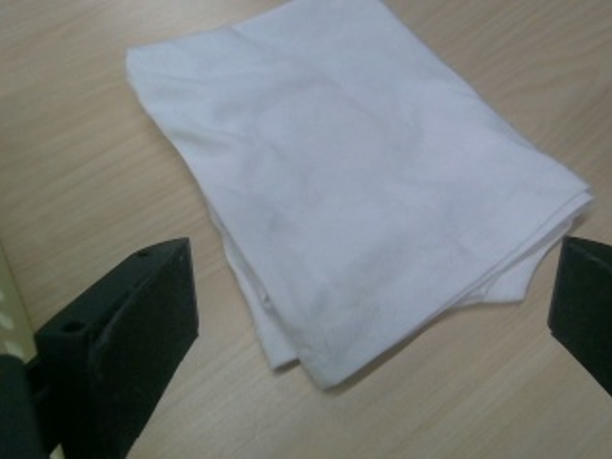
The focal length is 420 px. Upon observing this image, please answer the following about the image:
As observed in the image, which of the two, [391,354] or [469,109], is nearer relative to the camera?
[391,354]

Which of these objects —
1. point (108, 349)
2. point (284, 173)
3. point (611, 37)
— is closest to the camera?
point (108, 349)

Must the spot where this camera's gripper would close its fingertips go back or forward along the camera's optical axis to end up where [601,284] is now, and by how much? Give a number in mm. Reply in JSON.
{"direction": "back", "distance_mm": 39}

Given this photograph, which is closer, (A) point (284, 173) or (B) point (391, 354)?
(B) point (391, 354)

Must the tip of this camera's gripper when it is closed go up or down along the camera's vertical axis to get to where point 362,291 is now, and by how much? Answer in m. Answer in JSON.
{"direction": "down", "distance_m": 0.020}

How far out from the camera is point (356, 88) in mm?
250

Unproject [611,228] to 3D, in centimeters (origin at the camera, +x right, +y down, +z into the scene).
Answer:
(15.7, 0.0, 20.3)

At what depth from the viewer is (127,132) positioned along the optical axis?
0.25 metres

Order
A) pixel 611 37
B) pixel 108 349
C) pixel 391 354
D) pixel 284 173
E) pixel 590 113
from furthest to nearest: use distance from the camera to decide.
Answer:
pixel 611 37 > pixel 590 113 > pixel 284 173 > pixel 391 354 > pixel 108 349

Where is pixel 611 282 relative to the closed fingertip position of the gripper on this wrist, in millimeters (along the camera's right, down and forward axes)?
(39, 2, -41)

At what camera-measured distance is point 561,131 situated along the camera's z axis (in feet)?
0.77

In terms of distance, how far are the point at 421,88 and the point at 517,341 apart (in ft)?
0.50

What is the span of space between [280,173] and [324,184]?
0.02 meters

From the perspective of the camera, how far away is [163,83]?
24.0cm

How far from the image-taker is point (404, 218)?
7.87 inches

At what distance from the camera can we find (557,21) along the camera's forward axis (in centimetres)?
28.0

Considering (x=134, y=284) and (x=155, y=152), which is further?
(x=155, y=152)

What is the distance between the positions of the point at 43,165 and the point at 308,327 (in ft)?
0.60

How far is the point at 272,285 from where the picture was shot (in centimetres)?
18.3

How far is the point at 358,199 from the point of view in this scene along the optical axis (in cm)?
20.7

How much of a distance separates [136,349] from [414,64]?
24.3cm

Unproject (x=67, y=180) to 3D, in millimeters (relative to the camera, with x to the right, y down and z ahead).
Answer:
(-133, -27, 240)

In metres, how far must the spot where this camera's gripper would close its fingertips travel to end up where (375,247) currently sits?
0.08

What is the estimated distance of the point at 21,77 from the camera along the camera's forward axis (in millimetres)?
283

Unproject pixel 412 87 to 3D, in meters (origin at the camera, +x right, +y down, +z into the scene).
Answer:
(0.065, -0.086, 0.247)

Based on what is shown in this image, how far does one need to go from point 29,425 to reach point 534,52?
317mm

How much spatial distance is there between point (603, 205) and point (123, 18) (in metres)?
0.34
